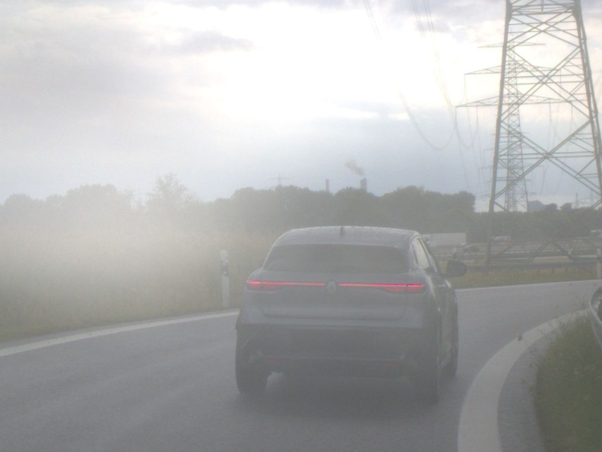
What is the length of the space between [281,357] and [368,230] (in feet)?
4.06

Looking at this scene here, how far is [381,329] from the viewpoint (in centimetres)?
1436

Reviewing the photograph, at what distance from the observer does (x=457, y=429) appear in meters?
14.2

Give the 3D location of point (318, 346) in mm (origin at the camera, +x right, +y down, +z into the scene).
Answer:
(144, 968, 14522)

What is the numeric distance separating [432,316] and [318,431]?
1.29 meters

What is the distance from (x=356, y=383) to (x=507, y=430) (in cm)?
134

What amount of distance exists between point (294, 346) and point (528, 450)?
2676 millimetres

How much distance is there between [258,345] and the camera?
1448 centimetres

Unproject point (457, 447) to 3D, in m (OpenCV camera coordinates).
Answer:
(1.24, 1.75, 14.28)

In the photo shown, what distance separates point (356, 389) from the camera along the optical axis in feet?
47.2

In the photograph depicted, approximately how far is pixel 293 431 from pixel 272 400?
30 centimetres

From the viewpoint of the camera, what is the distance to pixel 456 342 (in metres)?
14.5

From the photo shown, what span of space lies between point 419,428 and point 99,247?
25359mm

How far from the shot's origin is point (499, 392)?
55.7 feet

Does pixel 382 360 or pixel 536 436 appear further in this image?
pixel 382 360

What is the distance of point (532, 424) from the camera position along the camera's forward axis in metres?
14.3

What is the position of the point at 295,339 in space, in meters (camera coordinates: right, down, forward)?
(-0.05, 0.91, 14.45)

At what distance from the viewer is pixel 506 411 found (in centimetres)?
1458

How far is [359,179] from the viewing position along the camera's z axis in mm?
14402

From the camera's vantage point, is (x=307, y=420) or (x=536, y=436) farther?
(x=307, y=420)

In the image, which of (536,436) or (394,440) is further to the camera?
(394,440)
